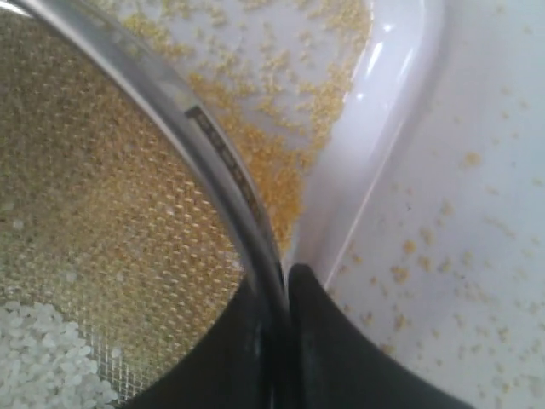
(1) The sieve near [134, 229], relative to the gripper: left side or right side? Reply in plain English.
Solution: Left, that's it.
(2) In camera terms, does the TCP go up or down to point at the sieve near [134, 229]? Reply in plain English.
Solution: Head up to aim at the sieve near [134, 229].
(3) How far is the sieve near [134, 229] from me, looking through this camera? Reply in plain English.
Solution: Around 0.13 m.
